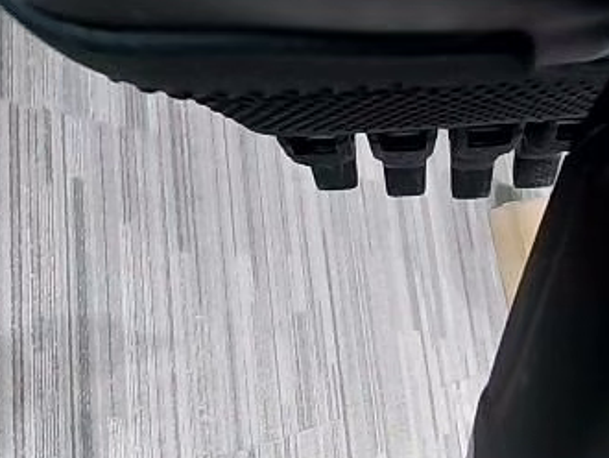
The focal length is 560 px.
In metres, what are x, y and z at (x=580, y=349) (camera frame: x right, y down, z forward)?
(0.036, 0.016, 0.070)

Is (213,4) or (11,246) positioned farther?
(11,246)

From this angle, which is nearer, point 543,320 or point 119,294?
point 543,320

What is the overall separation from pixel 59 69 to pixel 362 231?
1.962 ft

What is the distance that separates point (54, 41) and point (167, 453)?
772mm

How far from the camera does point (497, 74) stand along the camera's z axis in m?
0.063

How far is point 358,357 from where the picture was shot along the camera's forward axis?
1.061 m

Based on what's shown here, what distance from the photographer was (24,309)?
67.7 centimetres

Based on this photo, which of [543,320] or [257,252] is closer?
[543,320]

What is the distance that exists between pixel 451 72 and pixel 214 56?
0.092ft

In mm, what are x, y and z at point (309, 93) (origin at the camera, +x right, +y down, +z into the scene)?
(1, -20, 82)

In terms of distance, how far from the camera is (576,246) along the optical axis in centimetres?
6.8

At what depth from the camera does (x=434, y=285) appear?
1300mm

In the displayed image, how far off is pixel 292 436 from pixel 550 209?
903 mm

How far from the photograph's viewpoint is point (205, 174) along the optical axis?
2.855ft

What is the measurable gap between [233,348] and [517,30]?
0.839m

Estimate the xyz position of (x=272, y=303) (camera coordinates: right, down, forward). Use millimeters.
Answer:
(-47, 117, 928)

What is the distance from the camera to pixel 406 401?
1145 millimetres

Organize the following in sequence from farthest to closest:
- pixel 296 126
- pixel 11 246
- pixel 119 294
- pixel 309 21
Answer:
pixel 119 294 → pixel 11 246 → pixel 296 126 → pixel 309 21

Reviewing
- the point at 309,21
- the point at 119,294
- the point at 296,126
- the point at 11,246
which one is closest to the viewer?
the point at 309,21

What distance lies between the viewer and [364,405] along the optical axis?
1.050 m

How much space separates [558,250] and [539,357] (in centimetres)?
1.6

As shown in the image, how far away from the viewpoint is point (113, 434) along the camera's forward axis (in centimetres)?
72.6
